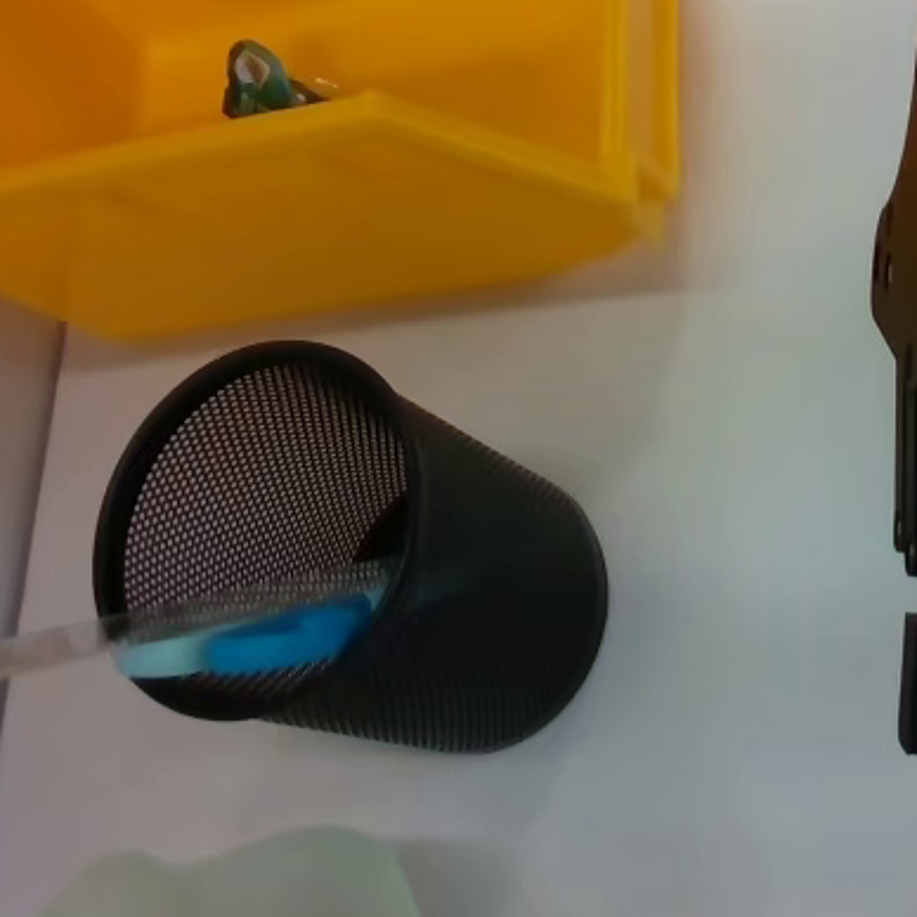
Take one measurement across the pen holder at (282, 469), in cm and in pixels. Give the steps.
Actual size ≈ 12.6 cm
Opposite edges: (102, 509), (603, 578)
Size in the image = √((603 − 102)² + (578 − 509)²) = 506 px
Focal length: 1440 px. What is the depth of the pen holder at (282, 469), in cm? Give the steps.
Distance from the camera = focal length × actual size ÷ size in the image = 1440 × 12.6 ÷ 506 = 35.9 cm
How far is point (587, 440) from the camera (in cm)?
40.6
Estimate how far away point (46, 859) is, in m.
0.429
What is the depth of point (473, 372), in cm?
42.7
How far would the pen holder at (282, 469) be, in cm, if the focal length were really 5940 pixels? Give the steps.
Distance from the camera = focal length × actual size ÷ size in the image = 5940 × 12.6 ÷ 506 = 147.9 cm
